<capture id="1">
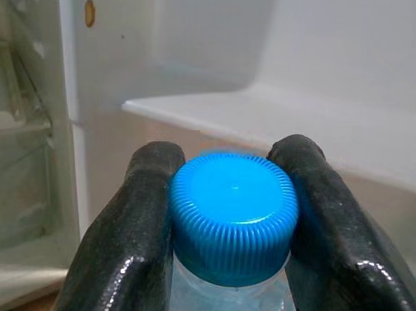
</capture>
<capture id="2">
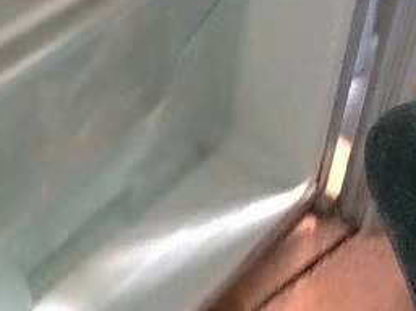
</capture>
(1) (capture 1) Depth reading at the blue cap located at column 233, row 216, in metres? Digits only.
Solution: 0.070
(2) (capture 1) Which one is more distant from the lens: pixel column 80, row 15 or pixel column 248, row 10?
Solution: pixel column 248, row 10
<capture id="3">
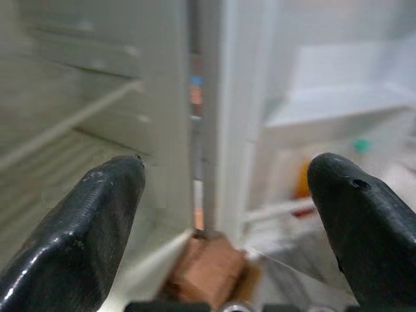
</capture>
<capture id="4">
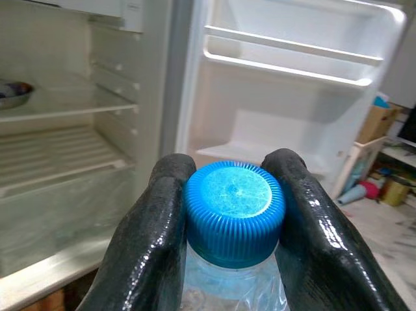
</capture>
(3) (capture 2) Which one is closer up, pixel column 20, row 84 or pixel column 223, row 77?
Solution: pixel column 20, row 84
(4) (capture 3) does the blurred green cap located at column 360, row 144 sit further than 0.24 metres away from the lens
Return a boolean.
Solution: true
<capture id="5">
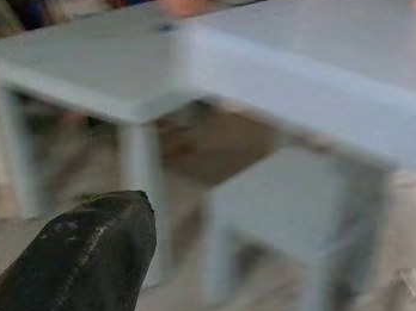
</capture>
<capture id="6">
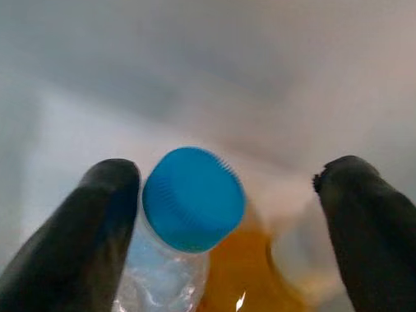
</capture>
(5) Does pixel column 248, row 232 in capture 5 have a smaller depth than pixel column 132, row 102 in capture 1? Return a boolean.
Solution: false
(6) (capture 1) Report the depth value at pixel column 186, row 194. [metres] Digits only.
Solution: 0.074
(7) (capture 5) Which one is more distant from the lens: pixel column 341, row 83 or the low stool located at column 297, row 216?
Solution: low stool located at column 297, row 216
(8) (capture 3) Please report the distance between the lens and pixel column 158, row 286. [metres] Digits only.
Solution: 0.581
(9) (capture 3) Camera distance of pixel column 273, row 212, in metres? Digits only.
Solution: 0.557
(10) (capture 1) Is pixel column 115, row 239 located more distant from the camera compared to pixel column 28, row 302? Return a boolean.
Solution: false
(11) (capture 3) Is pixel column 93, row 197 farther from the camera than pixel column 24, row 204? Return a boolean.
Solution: false
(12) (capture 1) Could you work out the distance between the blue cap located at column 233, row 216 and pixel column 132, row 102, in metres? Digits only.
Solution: 0.145
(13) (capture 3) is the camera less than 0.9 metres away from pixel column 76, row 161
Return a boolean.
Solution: true
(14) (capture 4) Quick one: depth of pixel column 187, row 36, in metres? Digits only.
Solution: 0.517
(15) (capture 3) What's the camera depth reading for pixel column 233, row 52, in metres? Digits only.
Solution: 0.359
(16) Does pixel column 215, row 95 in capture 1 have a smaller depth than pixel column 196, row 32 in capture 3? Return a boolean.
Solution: true
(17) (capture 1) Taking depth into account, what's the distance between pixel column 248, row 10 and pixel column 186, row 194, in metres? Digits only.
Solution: 0.173
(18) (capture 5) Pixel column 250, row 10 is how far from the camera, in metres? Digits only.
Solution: 0.384
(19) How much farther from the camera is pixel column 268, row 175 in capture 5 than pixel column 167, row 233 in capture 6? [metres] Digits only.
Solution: 0.897
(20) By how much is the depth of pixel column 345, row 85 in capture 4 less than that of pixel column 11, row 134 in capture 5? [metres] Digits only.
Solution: 0.686
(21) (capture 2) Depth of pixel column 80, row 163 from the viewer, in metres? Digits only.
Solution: 0.434
